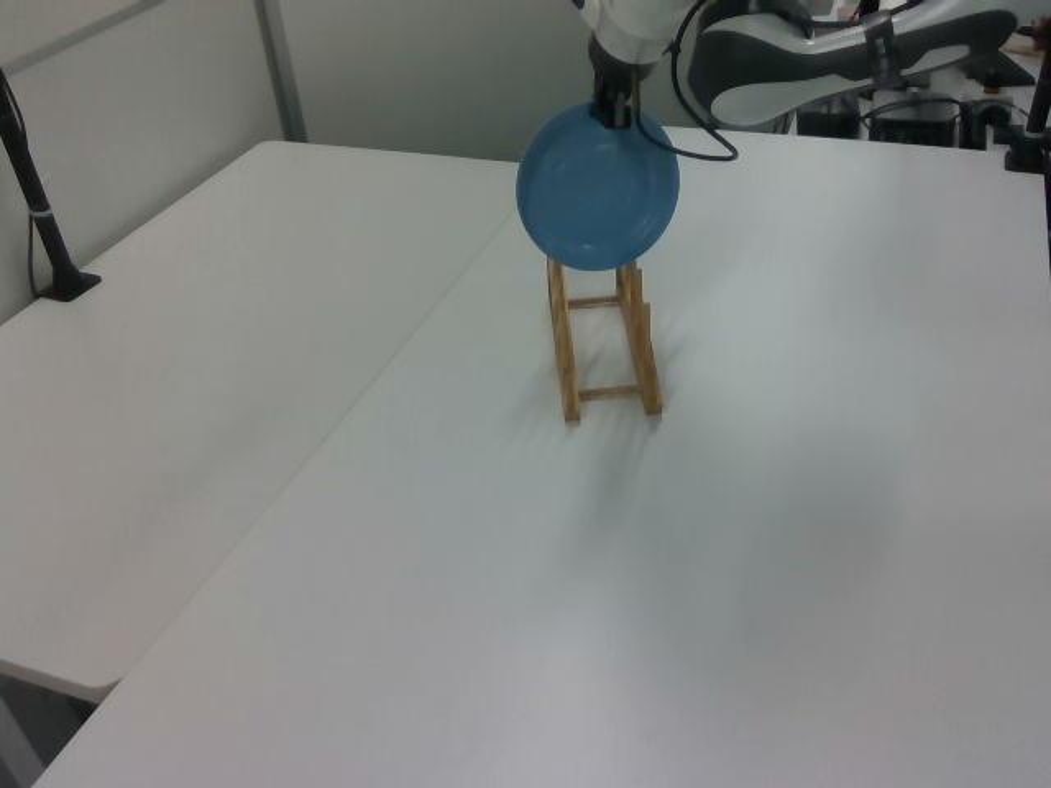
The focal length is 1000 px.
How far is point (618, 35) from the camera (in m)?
0.946
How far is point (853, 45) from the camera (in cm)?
81.9
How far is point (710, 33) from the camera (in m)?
0.867
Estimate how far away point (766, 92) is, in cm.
85.2
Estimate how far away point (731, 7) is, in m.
0.856
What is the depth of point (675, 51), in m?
0.975
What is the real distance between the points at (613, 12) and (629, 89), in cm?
12.8
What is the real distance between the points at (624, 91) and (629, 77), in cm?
3.1
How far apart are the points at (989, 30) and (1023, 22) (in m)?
0.040
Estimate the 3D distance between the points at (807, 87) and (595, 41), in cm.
25.3
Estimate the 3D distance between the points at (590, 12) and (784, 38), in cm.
21.0
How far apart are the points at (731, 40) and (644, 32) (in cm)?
10.8
